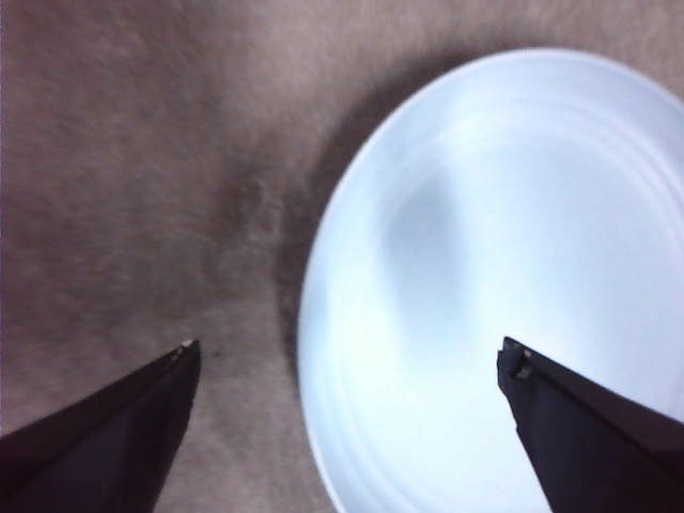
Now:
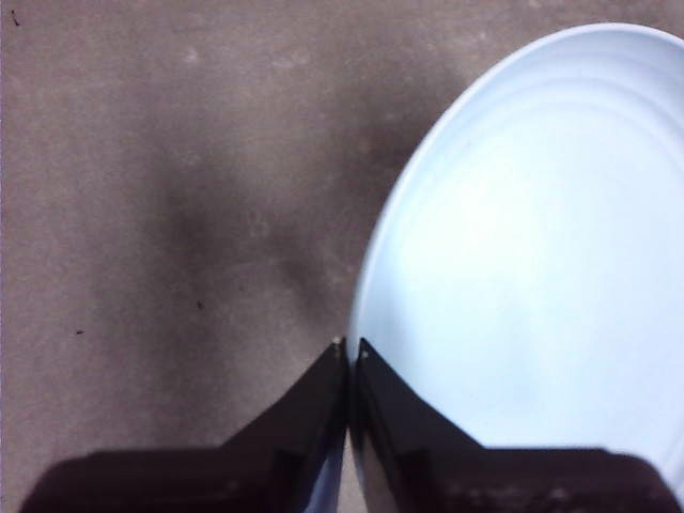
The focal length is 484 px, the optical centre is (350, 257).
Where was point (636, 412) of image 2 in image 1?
out of view
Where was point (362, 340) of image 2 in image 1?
on the gripper
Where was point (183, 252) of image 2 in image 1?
[93, 267]
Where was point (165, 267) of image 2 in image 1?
[49, 300]
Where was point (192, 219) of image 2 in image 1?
[118, 190]
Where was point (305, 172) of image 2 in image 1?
[366, 107]
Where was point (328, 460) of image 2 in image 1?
on the gripper
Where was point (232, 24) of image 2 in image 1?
out of view
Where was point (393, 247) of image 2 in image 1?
moved
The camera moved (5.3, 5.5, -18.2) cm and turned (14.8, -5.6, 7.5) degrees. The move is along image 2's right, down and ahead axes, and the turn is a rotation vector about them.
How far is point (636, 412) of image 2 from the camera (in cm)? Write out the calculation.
Same point in image 1: out of view, so can't triangulate
Depth ≈ 19.6 cm
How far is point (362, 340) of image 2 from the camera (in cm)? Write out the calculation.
Same point in image 1: it moves with the camera, so can't triangulate
Depth ≈ 12.9 cm
